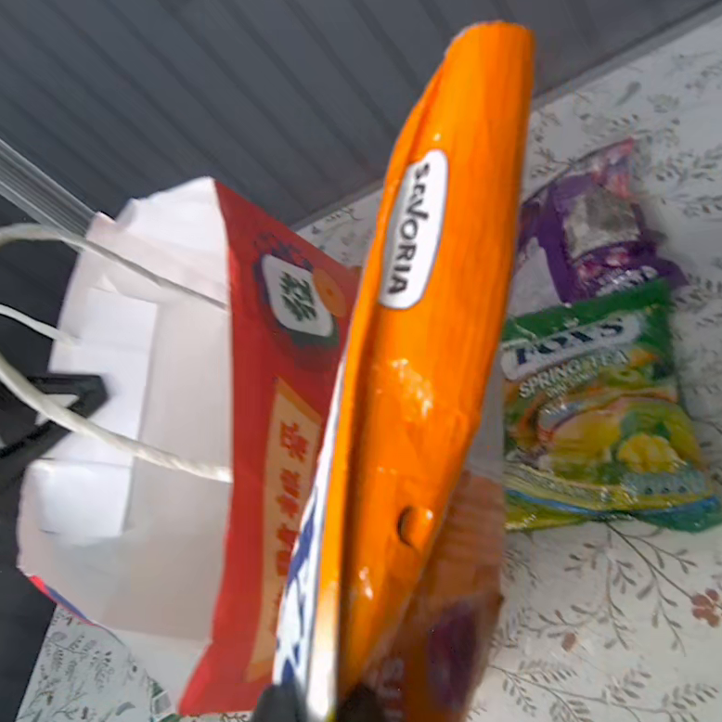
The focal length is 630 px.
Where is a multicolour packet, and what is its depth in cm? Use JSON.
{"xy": [604, 450], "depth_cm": 37.9}
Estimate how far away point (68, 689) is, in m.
0.696
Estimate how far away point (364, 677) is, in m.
0.082
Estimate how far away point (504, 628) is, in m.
0.407
